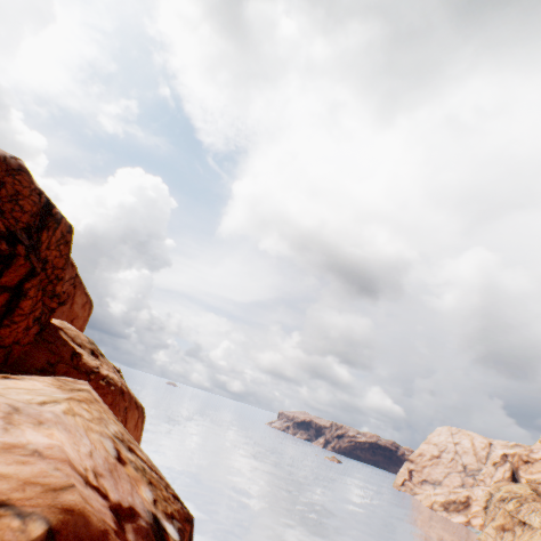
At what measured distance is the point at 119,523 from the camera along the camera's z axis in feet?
17.9

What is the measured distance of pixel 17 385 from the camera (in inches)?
307

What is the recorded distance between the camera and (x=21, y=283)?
13.2 metres

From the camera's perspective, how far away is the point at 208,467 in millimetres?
76703

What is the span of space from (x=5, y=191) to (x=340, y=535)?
69.5 metres

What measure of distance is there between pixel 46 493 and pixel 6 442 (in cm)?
128

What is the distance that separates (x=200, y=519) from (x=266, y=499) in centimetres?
2370

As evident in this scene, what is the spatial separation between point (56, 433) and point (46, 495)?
5.08 feet

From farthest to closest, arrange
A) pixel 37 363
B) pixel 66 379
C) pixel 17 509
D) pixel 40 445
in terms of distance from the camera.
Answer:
pixel 37 363
pixel 66 379
pixel 40 445
pixel 17 509

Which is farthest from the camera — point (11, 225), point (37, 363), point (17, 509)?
point (37, 363)

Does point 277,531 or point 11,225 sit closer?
point 11,225

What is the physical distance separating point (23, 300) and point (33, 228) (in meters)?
3.03

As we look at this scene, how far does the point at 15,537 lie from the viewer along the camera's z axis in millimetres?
3857

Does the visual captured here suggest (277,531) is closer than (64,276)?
No

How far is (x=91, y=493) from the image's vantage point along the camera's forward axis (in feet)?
17.3

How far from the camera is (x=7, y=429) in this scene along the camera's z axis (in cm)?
549

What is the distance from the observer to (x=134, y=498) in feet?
21.2

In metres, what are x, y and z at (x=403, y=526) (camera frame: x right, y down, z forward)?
(28.26, 55.70, 81.67)

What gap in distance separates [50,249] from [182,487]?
54603 millimetres

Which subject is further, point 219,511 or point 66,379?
point 219,511

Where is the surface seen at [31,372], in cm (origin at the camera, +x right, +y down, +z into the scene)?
(-669, 286, 954)

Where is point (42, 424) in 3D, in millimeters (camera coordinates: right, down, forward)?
(-3990, 2687, 5986)

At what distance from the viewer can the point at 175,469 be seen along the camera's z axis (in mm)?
66409
